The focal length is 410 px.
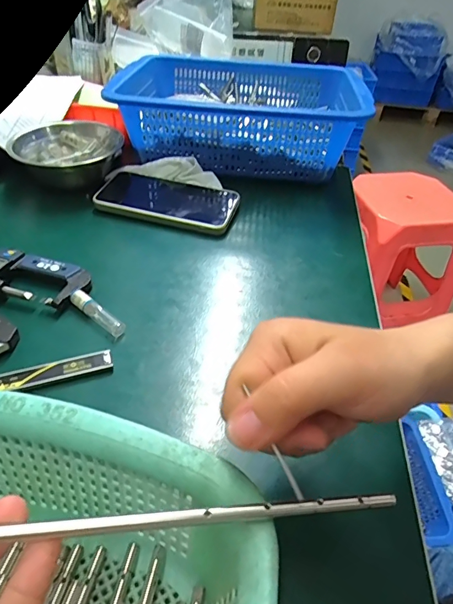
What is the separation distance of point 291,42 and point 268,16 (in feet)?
2.33

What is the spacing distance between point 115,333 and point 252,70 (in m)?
0.52

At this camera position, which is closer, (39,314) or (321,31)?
(39,314)

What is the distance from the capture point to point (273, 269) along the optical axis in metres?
0.40

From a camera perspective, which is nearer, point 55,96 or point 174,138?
point 174,138

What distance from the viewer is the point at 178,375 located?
0.30m

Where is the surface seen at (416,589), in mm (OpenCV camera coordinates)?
(95, 143, 205)

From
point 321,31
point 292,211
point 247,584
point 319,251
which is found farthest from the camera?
point 321,31

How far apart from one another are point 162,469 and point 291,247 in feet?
1.00

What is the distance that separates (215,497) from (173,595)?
0.07 m

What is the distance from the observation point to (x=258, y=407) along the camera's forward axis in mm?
157

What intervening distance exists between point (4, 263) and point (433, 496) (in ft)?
2.70

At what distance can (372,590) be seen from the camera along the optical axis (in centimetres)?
20.5

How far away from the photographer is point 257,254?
0.42 metres

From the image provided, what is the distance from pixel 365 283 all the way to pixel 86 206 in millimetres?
317

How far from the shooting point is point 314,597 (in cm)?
20.3

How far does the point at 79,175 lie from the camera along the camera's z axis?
0.50m

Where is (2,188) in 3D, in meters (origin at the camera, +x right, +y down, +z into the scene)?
(-0.269, -0.136, 0.497)

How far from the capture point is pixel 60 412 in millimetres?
187

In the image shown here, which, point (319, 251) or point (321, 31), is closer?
point (319, 251)

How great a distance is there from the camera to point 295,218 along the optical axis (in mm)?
473

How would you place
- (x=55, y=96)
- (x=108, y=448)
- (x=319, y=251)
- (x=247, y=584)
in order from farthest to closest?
(x=55, y=96) → (x=319, y=251) → (x=108, y=448) → (x=247, y=584)

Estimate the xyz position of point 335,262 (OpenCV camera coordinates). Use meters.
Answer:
(0.109, -0.040, 0.415)
